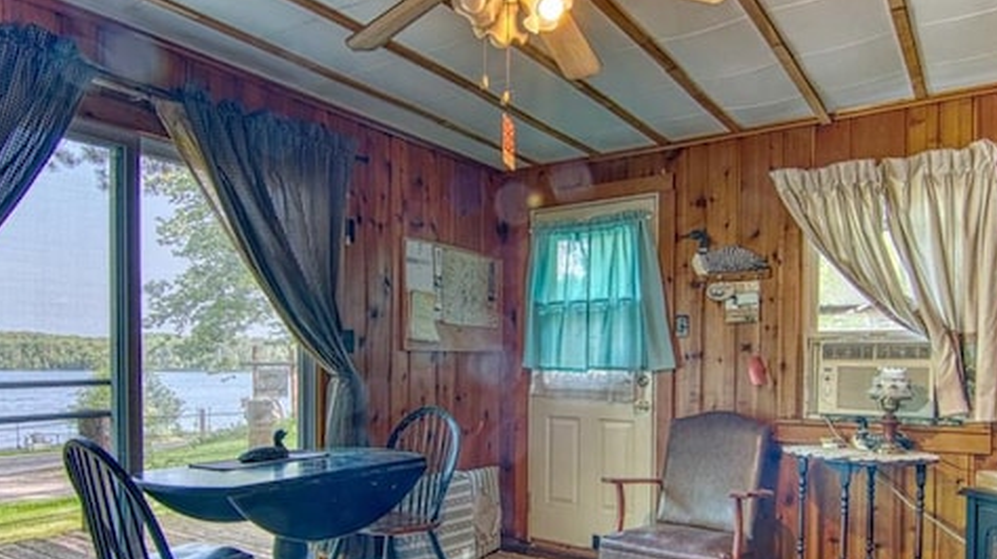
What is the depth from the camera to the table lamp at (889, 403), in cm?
306.1
